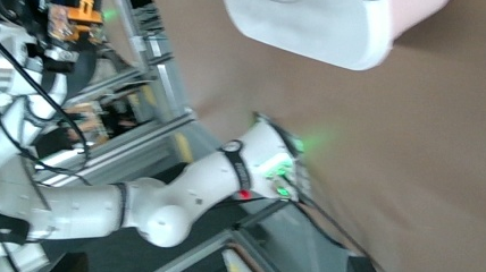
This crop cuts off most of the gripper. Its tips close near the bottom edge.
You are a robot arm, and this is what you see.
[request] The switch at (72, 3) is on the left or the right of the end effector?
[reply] left
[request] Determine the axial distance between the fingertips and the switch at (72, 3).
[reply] ~11.1 in
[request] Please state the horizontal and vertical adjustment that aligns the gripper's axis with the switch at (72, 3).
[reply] left by 6.3 in, up by 5.0 in
